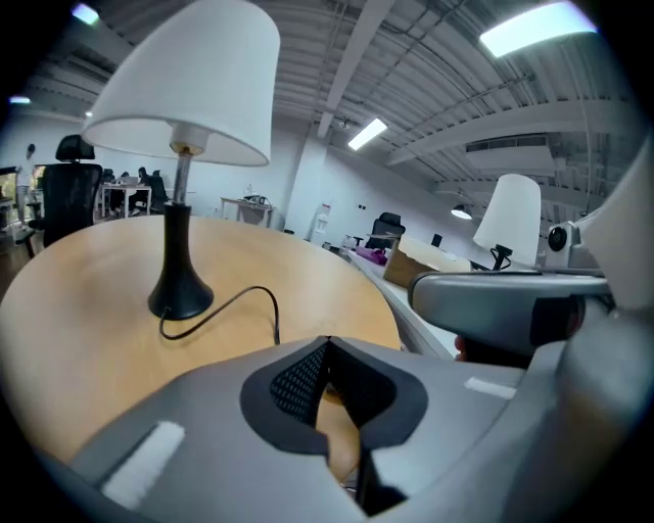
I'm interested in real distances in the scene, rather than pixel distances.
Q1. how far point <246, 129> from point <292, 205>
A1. 3.81 m

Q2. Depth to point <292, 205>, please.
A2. 3.62 m

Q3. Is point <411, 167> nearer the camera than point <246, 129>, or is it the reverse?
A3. point <246, 129>

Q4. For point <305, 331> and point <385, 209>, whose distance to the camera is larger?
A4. point <385, 209>

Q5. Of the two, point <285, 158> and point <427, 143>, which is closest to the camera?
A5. point <427, 143>

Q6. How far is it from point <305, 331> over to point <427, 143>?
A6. 3.60 m

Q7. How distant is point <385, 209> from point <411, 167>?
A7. 1.53 m

